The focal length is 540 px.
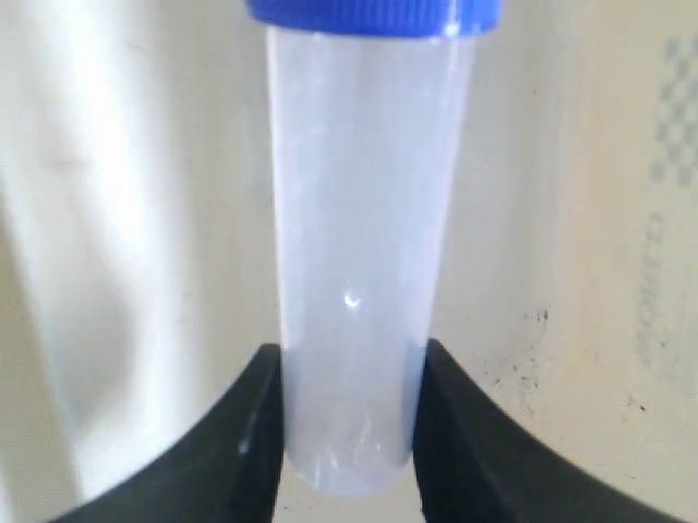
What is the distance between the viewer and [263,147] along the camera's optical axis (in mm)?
230

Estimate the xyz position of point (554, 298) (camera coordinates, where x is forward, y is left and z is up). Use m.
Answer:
(0.247, -0.095, -0.027)

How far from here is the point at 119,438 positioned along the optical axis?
26.3 cm

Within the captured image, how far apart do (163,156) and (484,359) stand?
6.84 inches

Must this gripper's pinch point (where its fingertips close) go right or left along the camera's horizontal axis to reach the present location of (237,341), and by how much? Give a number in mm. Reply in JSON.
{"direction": "left", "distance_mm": 51}

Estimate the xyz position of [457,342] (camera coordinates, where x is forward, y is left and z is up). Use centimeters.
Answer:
(25.5, -5.2, -5.0)

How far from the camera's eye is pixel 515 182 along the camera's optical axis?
0.769 feet

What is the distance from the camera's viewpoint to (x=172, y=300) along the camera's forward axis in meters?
0.248

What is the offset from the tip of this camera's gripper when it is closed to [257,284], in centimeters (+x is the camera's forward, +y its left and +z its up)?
(12.6, 4.0, 1.0)

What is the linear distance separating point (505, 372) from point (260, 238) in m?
0.133

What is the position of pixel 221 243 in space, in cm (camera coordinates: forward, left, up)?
(24.1, 5.6, -0.2)

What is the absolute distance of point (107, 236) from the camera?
0.792ft

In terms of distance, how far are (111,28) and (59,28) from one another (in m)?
0.021

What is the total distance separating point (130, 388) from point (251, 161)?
12.5cm

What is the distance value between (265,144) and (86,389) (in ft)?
0.483

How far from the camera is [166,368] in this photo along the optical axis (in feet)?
0.844

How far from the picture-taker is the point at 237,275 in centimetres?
24.5

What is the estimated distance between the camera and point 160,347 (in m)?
0.254

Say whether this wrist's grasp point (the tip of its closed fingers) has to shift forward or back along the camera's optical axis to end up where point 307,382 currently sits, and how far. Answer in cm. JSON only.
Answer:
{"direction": "back", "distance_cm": 2.5}

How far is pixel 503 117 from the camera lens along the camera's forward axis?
0.742 ft

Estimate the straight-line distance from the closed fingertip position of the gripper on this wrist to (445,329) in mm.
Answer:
141
